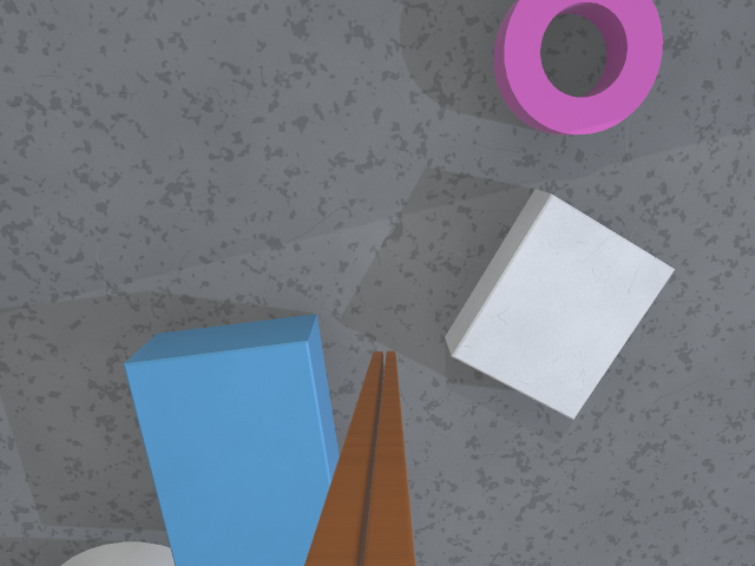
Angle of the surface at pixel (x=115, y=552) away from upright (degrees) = 0
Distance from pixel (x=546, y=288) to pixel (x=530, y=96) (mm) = 72
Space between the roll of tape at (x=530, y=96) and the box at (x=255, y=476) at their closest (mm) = 114
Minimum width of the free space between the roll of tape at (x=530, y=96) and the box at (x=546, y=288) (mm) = 22
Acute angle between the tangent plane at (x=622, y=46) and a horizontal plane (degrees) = 88
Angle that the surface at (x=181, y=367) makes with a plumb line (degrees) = 90
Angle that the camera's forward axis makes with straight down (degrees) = 14
